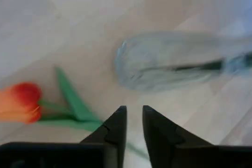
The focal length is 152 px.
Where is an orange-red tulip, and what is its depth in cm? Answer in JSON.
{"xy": [11, 103], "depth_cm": 14.9}
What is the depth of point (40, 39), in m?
0.158
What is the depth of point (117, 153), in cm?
6.0
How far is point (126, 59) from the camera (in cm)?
20.7
